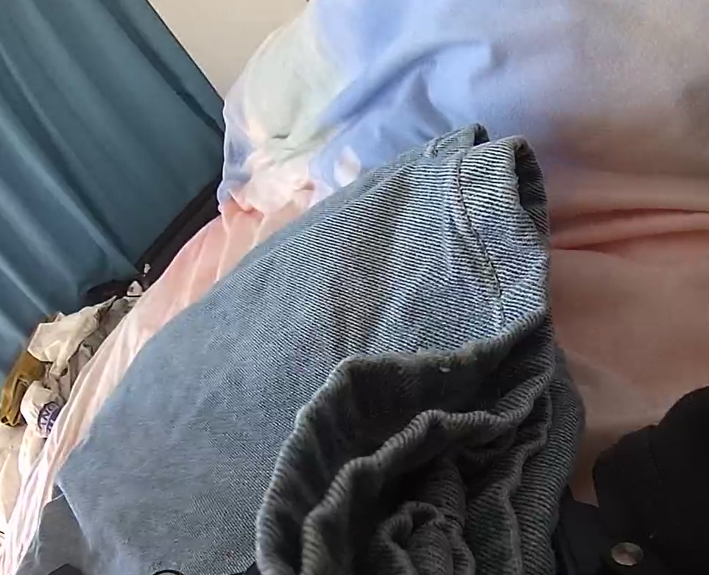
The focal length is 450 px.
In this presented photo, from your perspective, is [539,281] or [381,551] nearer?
[381,551]

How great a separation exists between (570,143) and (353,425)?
0.133 metres

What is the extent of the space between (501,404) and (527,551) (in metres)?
0.032

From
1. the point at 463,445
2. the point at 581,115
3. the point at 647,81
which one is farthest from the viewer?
the point at 581,115

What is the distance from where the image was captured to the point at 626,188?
14.2cm

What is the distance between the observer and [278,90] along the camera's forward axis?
43.2cm

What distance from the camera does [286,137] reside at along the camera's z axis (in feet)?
1.551

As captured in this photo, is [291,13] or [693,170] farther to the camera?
[291,13]

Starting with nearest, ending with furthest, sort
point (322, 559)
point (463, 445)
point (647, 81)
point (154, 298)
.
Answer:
1. point (322, 559)
2. point (463, 445)
3. point (647, 81)
4. point (154, 298)

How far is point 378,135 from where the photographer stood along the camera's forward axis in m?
0.221

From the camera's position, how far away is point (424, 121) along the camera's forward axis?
0.647ft

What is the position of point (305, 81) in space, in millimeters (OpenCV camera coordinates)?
(-48, -171, 348)

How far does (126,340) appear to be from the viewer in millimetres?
582

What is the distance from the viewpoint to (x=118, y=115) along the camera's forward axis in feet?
4.916

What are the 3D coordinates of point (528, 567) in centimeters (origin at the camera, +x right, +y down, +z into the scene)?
(2.9, 5.0, 6.4)

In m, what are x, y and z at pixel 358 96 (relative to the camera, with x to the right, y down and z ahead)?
(-0.002, -0.109, 0.242)

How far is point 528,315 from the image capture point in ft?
0.313

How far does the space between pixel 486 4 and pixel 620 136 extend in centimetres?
7.2

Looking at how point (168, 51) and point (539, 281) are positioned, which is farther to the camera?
point (168, 51)

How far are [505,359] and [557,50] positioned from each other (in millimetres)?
112

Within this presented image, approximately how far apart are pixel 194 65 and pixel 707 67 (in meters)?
1.927

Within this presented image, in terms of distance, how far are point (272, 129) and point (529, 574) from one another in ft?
1.733

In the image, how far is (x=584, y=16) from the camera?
4.67 inches
